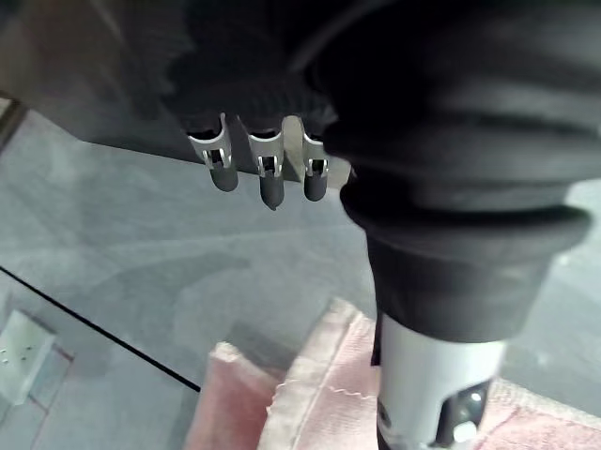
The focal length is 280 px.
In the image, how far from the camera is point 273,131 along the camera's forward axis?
0.13 metres

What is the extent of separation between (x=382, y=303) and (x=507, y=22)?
0.204 feet

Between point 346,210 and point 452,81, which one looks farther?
point 346,210

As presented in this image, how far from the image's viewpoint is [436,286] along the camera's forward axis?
2.46 inches

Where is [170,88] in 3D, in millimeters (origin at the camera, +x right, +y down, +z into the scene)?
(-40, -42, 81)

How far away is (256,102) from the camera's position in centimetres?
7.9

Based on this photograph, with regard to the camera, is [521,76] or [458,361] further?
[458,361]

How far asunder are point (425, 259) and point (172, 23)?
2.90 inches

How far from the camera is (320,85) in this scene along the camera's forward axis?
6.5cm

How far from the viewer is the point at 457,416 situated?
0.08m

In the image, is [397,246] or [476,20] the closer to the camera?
[476,20]

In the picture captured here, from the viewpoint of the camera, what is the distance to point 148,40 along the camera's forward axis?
6.2 centimetres

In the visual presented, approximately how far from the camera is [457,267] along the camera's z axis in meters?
0.06

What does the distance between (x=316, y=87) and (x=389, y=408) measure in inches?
3.77

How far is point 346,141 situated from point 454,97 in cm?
2.4

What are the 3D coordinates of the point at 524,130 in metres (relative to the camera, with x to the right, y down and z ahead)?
(0.035, -0.017, 0.046)

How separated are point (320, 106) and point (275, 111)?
0.01 meters

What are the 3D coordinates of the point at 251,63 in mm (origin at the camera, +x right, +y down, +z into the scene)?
(-13, -39, 65)

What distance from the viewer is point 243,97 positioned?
0.08 m

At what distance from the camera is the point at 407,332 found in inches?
2.83

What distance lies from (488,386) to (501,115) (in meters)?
0.07
